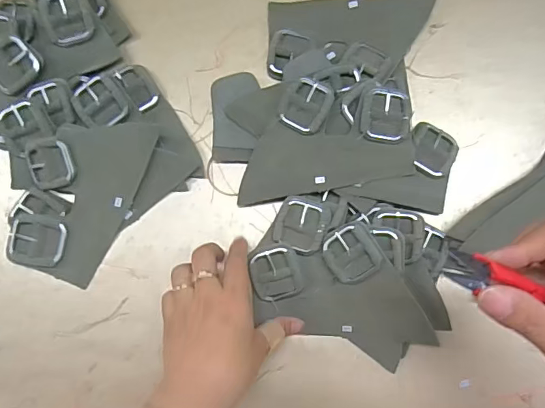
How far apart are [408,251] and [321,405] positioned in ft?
0.524

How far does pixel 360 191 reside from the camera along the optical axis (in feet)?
1.369

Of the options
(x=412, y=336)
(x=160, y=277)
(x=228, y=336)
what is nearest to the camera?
(x=228, y=336)

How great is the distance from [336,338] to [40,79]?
36.5 cm

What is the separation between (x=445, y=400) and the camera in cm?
40.5

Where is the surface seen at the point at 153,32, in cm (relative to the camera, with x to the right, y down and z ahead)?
(-11.5, -16.8, 48.3)

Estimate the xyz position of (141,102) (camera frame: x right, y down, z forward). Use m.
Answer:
(-0.121, -0.094, 0.458)

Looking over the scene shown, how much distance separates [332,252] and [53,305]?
25.8 centimetres

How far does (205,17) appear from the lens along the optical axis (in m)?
0.480

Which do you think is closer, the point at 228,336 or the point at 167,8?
the point at 228,336

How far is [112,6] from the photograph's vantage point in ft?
1.583

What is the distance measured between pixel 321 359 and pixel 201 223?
0.167m

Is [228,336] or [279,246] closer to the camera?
[228,336]

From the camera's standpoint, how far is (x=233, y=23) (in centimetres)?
47.4

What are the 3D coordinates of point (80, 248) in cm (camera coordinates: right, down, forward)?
(-17.4, 4.2, 45.2)

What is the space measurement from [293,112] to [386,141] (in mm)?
87

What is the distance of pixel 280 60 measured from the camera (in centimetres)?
45.2

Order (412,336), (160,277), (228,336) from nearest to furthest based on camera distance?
(228,336) < (412,336) < (160,277)

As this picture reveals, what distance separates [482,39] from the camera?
44.1cm

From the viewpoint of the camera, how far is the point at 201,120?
1.521 ft

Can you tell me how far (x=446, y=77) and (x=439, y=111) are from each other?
0.115 feet

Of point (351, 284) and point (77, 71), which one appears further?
point (77, 71)

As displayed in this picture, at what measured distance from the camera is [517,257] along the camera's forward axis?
0.245 meters
